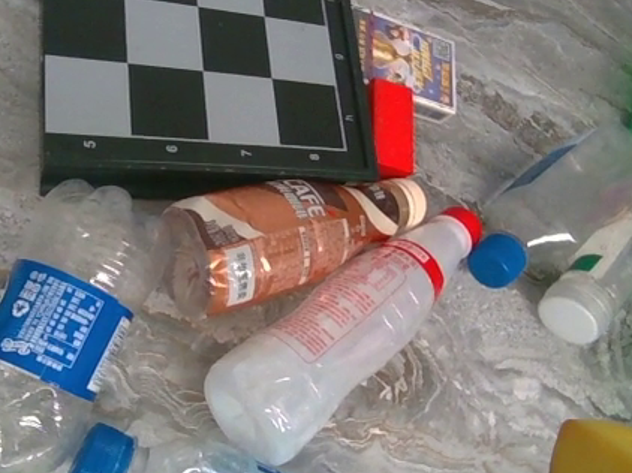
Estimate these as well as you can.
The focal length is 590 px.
Input: Someone behind the camera has a finger on the red block at x=391, y=99. Should I tell them to slide it right or left to reach the brownish-orange bottle at x=255, y=243?
(A) right
(B) left
Output: B
Input: Which is horizontally closer to the right edge of the image, the brownish-orange bottle at x=255, y=243 or the red block at x=391, y=99?
(A) the red block
(B) the brownish-orange bottle
Output: A
Input: Which of the brownish-orange bottle at x=255, y=243 or the red block at x=391, y=99 survives longer if the picture is cropped upward from its bottom?
(A) the brownish-orange bottle
(B) the red block
Output: B
